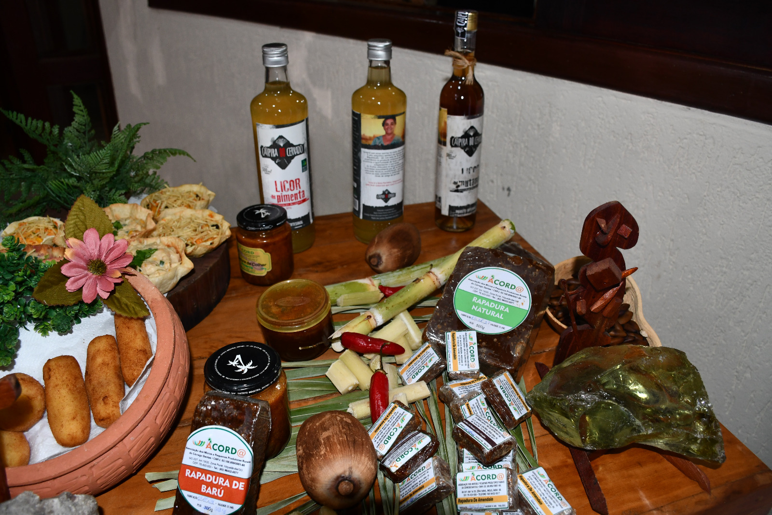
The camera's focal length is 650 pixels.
For this image, determine the depth of the terracotta bowl @ <129, 427>. Give it in millimetres. -> Maybe 552 mm.
Which of these two is further from the camera: the green glass rock @ <630, 402>, the bottle with yellow liquid @ <283, 147>? -> It would be the bottle with yellow liquid.
Tell me which of the bottle with amber liquid @ <459, 134> and the wooden sculpture figure @ <598, 278> sits nearer to the lens. -> The wooden sculpture figure, it seems.
Taking 1700 mm as the threshold, is the peeled sugarcane piece @ <424, 283> beyond it from the camera? (Y/N) -> N
Distance of the point at <700, 120> from the lens? Give it in millimetres. -> 854 mm from the camera.
Find the distance between the point at <556, 165> and the camera. Give it in millimetres. -> Maybe 1061 mm.
Tell me how far into the scene the point at <116, 249> sits, measured from the camera. Give it in millimetres. -> It's roughly 625 mm from the lens.
